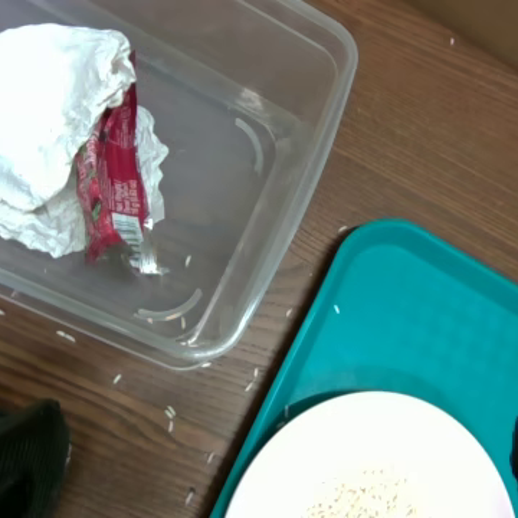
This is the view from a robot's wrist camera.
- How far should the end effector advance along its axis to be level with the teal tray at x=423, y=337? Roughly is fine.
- 199 millimetres.
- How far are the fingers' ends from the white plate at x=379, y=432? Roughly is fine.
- 214 millimetres away.
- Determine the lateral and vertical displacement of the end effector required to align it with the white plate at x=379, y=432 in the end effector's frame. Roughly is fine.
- Go 54 millimetres to the right and 151 millimetres down.
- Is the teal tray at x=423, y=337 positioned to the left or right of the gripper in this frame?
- It's right for the teal tray at x=423, y=337.
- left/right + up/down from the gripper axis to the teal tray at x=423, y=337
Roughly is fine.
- To line the gripper up with the teal tray at x=423, y=337 in its own frame, it should move 92 millimetres to the right and 120 millimetres down.
